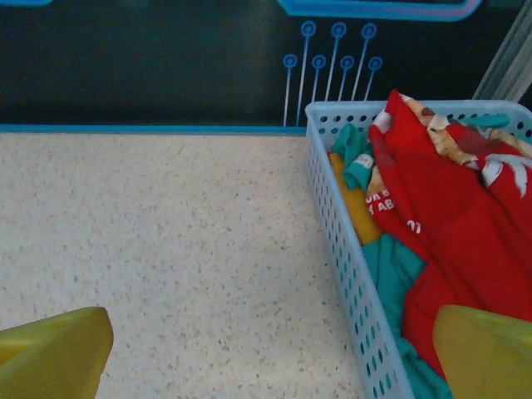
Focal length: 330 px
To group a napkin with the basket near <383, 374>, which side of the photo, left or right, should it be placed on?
right
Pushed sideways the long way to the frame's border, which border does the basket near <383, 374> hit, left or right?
left
